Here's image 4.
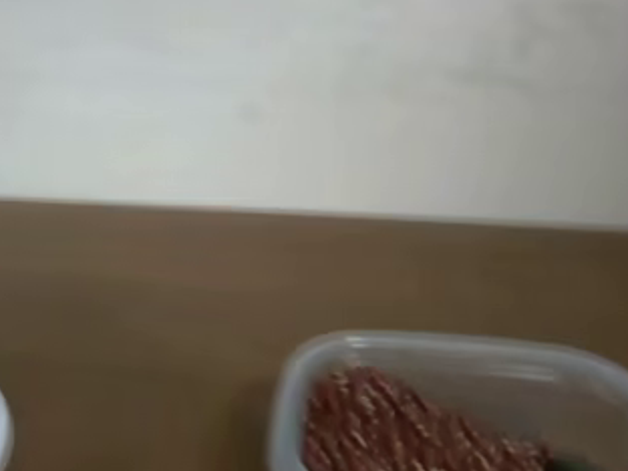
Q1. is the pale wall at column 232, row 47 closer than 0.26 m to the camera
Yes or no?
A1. no

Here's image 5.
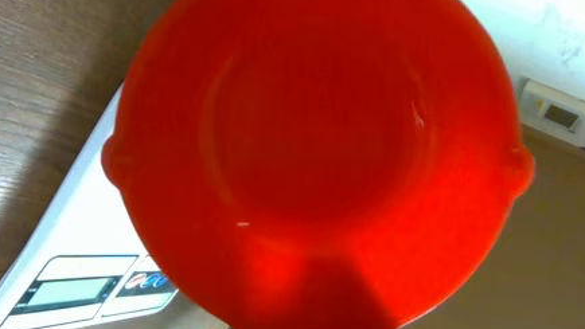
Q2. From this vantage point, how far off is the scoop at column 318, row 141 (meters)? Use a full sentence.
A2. The camera depth at the scoop at column 318, row 141 is 0.089 m.

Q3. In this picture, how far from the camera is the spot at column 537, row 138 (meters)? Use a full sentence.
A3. In camera coordinates, the spot at column 537, row 138 has a depth of 0.919 m.

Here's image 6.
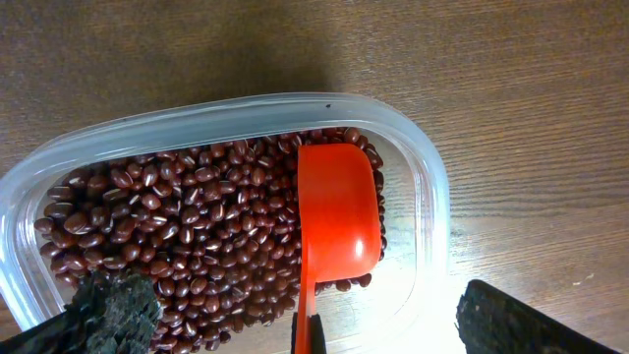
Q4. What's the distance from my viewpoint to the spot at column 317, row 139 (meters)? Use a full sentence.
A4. In this image, the depth of the spot at column 317, row 139 is roughly 0.139 m.

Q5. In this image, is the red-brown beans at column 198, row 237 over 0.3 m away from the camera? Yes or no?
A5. no

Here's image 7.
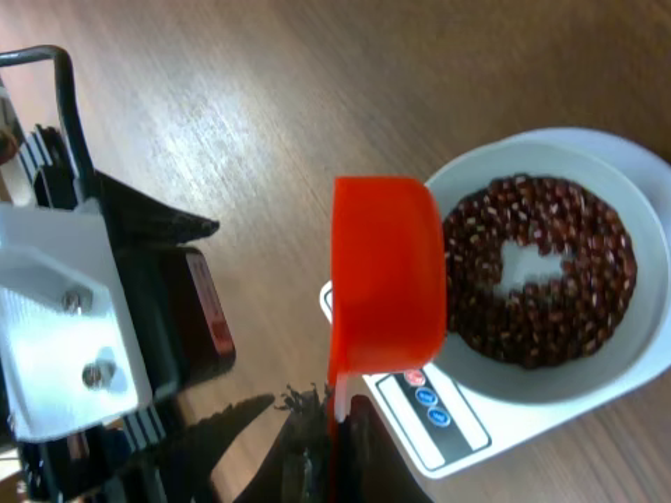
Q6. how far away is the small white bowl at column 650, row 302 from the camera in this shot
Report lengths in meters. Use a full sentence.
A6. The small white bowl at column 650, row 302 appears at a camera distance of 0.190 m.

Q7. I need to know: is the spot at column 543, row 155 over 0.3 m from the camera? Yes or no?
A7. no

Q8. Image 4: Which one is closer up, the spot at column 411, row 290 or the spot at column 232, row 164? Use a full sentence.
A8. The nearer to the camera, of the spot at column 411, row 290 and the spot at column 232, row 164, is the spot at column 411, row 290.

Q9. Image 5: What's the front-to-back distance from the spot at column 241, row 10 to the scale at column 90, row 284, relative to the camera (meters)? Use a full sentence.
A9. The range offset of the scale at column 90, row 284 beyond the spot at column 241, row 10 is 0.192 m.

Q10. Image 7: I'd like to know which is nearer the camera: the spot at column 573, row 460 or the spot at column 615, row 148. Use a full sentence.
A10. Between the spot at column 615, row 148 and the spot at column 573, row 460, the nearer to the camera turns out to be the spot at column 615, row 148.

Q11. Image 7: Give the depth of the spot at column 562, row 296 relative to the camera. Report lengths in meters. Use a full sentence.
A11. The camera is separated from the spot at column 562, row 296 by 0.229 m.

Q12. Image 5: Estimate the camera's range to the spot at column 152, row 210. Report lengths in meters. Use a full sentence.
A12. The estimated depth of the spot at column 152, row 210 from the camera is 0.083 m.

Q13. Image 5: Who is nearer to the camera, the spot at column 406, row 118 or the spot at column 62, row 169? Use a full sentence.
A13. Of the spot at column 406, row 118 and the spot at column 62, row 169, the lower depth value goes to the spot at column 406, row 118.

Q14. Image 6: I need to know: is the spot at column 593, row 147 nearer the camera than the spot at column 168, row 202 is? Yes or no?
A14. no

